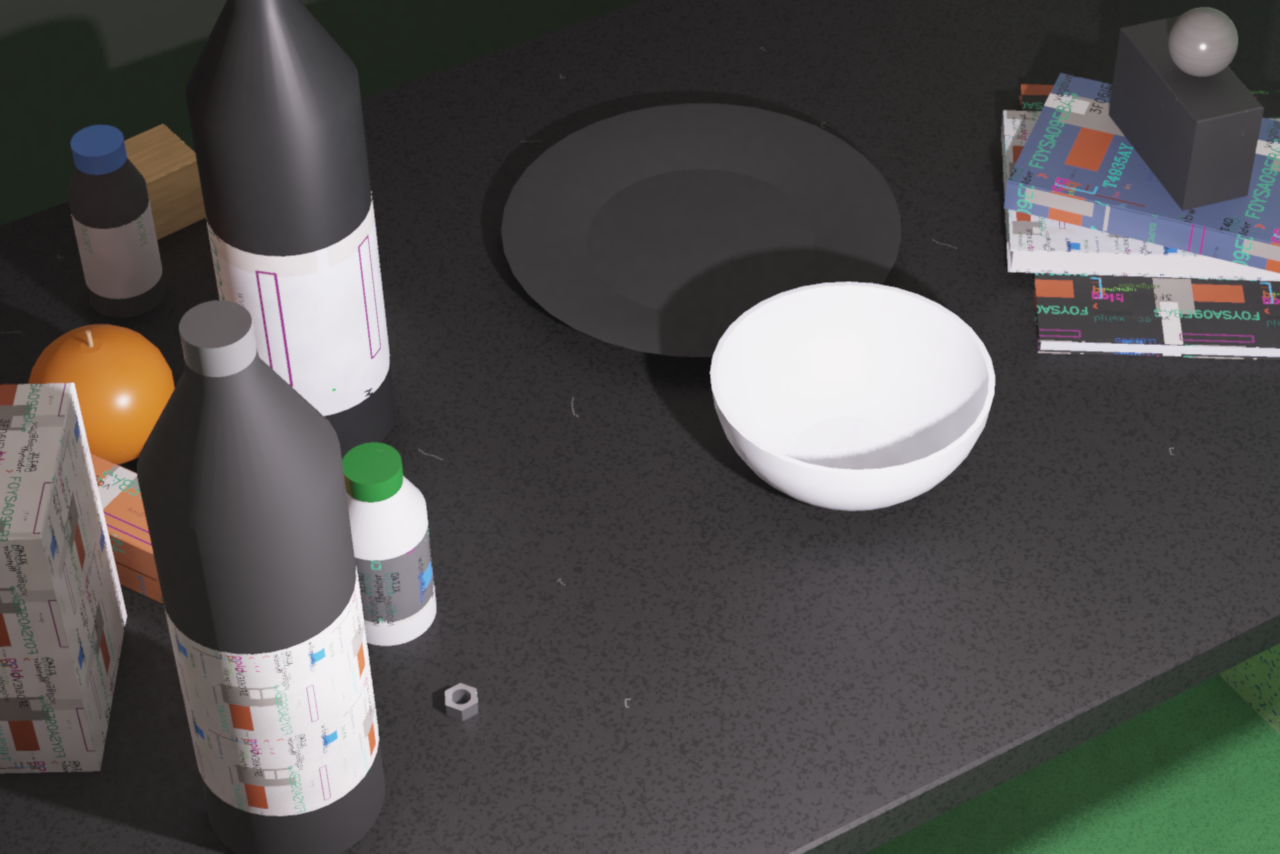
<question>Distance from the surface at column 758, row 433 to the bottle at column 262, row 597, in feet? Digits only.</question>
<answer>1.3</answer>
<question>Tell me the distance from the viewpoint to the bottle at column 262, row 597. In feet, please. Digits only.</question>
<answer>3.7</answer>
<question>In this image, which is closer: the surface at column 637, row 255 or the surface at column 81, row 559?</question>
<answer>surface at column 81, row 559</answer>
<question>How much distance separates the camera from the plate at column 693, row 222, in feet? Digits only.</question>
<answer>5.2</answer>
<question>Please compute the straight-line distance between the plate at column 693, row 222 and the ball at column 1203, row 41. In feet, please. Digits only.</question>
<answer>1.1</answer>
